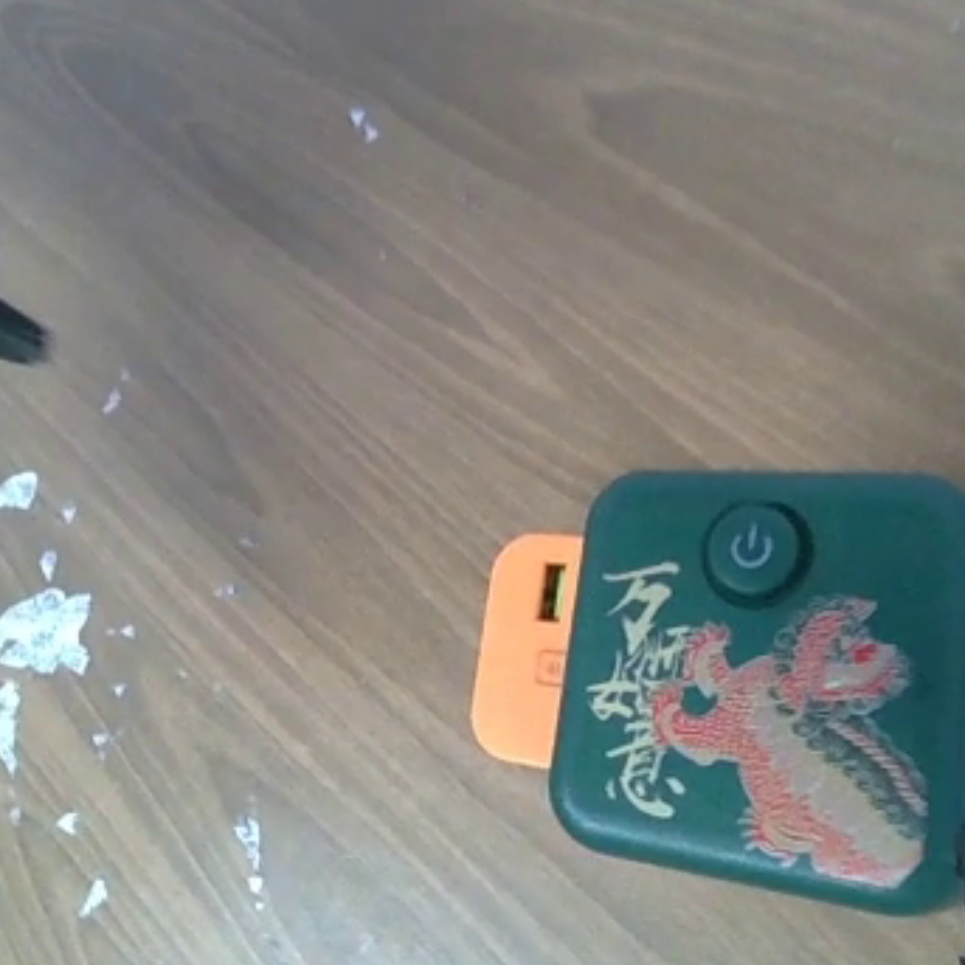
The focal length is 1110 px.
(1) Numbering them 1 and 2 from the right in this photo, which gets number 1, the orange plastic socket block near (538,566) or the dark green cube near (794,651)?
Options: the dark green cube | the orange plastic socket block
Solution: the dark green cube
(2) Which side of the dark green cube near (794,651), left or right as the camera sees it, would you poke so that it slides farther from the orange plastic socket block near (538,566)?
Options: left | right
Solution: left
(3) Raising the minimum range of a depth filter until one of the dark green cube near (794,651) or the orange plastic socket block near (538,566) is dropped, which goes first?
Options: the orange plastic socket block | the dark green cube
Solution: the dark green cube
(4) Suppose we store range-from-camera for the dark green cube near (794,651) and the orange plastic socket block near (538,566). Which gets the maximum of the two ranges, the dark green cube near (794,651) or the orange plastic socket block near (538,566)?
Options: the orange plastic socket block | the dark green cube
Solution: the orange plastic socket block
